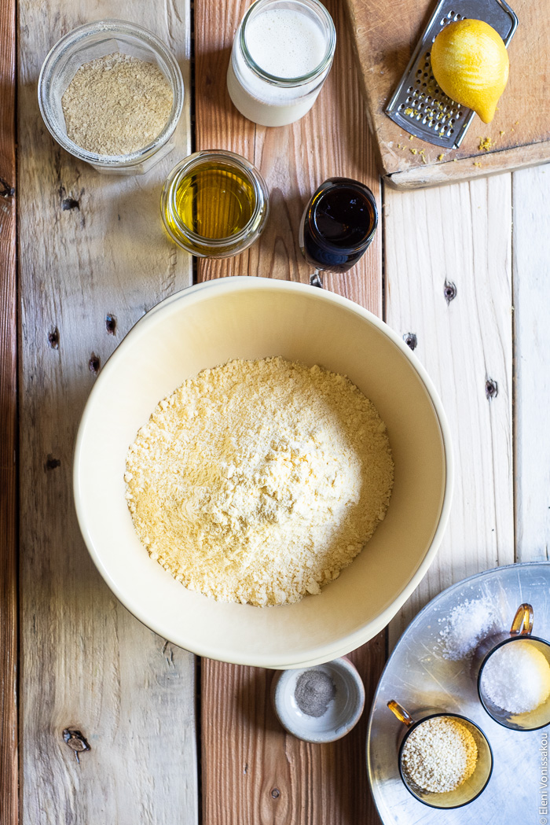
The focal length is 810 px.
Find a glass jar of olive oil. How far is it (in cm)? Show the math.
Pixel: (214, 204)
Edge pixels: (196, 254), (233, 152)
Span in pixels = √((233 - 196)² + (254 - 152)²) = 109 px
Actual span ≈ 7.7 cm
Depth = focal length × actual span / span in pixels = 810 × 7.7 / 109 = 57.2 cm
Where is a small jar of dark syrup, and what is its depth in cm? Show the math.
Pixel: (337, 226)
Edge pixels: (314, 285), (354, 181)
Span in pixels = √((354 - 314)² + (285 - 181)²) = 111 px
Actual span ≈ 7.8 cm
Depth = focal length × actual span / span in pixels = 810 × 7.8 / 111 = 56.9 cm
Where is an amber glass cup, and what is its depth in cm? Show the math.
Pixel: (468, 784)
Edge pixels: (393, 699), (477, 797)
Span in pixels = √((477 - 393)² + (797 - 699)²) = 129 px
Actual span ≈ 9.3 cm
Depth = focal length × actual span / span in pixels = 810 × 9.3 / 129 = 58.4 cm
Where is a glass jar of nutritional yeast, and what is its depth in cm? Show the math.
Pixel: (90, 51)
Edge pixels: (82, 27), (142, 173)
Span in pixels = √((142 - 82)² + (173 - 27)²) = 158 px
Actual span ≈ 11.1 cm
Depth = focal length × actual span / span in pixels = 810 × 11.1 / 158 = 56.9 cm
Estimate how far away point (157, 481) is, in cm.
54.6
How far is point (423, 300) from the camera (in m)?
0.610
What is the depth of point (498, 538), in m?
0.614
